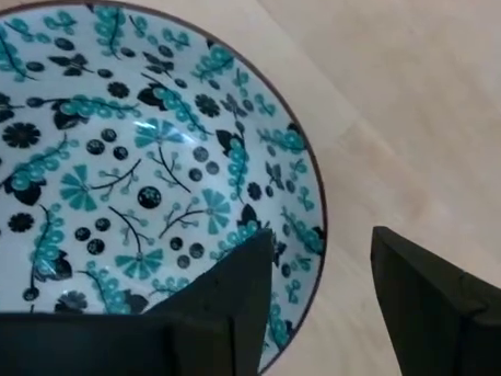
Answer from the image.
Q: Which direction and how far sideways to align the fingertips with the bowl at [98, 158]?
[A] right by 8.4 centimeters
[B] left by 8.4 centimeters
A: [B] left by 8.4 centimeters
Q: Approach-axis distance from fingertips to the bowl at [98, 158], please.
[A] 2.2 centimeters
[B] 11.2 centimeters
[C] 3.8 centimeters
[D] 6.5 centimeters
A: [C] 3.8 centimeters
